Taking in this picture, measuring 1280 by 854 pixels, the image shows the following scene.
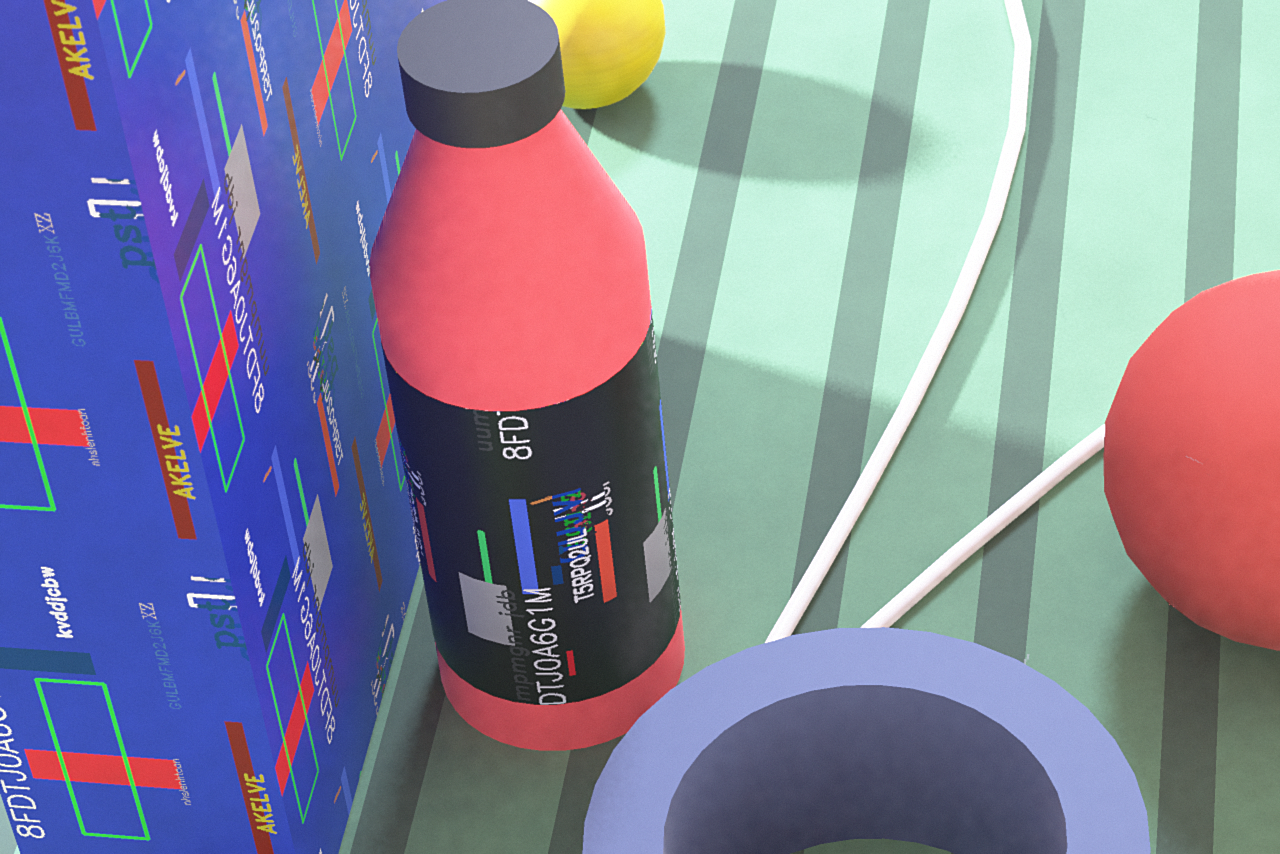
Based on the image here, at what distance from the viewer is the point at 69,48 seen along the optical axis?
1.659ft

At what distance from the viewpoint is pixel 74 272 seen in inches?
21.24

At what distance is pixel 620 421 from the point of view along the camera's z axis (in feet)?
2.092

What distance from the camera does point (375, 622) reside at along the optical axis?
2.287 feet

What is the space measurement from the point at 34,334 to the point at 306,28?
0.098 m

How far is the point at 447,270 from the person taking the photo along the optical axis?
60.9cm

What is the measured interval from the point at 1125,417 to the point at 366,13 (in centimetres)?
17.8

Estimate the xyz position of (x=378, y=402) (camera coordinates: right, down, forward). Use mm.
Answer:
(-56, -5, 689)

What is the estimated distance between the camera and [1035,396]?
76.1cm

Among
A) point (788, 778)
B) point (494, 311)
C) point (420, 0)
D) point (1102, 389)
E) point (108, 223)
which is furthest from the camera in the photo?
point (1102, 389)

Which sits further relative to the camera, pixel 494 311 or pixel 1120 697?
pixel 1120 697

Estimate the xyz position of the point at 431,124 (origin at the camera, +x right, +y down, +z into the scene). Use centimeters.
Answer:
(-3.8, -5.6, 59.4)

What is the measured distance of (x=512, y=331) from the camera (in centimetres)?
61.1

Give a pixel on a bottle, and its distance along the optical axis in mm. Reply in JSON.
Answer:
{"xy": [525, 391], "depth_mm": 620}

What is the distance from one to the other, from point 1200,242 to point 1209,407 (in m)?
0.147

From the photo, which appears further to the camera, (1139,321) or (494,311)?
(1139,321)

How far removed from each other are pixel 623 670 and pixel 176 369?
163mm

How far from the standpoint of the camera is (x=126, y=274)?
1.765 ft
